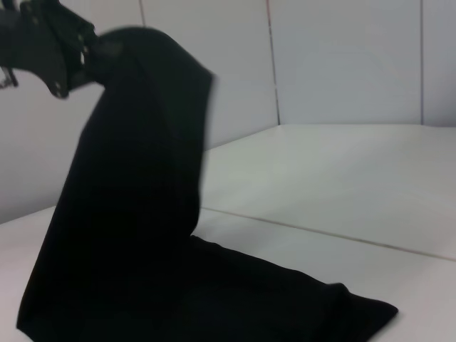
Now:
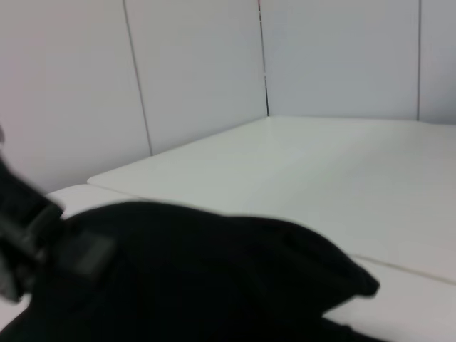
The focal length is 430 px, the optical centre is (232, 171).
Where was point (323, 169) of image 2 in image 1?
[330, 169]
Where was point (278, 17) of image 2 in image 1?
[287, 31]
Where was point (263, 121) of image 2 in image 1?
[274, 129]
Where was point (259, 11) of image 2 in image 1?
[268, 26]
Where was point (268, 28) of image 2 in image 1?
[277, 42]
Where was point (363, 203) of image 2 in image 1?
[366, 197]
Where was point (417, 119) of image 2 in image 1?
[422, 123]
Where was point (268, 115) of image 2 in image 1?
[279, 124]
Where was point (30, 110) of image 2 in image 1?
[61, 122]
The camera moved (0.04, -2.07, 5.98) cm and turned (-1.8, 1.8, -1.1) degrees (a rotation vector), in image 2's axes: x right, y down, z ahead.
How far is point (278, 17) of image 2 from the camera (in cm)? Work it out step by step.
Same point in image 1: (287, 31)
Lens distortion: small
Corrected for the turn = (287, 31) rotated by (1.8, -1.8, 1.1) degrees = (277, 17)
Disparity in x = 277 - 278 = -1 px, too small to triangulate
Depth ≈ 109.2 cm
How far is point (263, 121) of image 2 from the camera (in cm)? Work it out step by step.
Same point in image 1: (274, 129)
Lens distortion: small
Corrected for the turn = (274, 129) rotated by (1.8, -1.8, 1.1) degrees = (261, 116)
Disparity in y = 116 - 121 = -5 px, too small to triangulate
Depth ≈ 117.6 cm
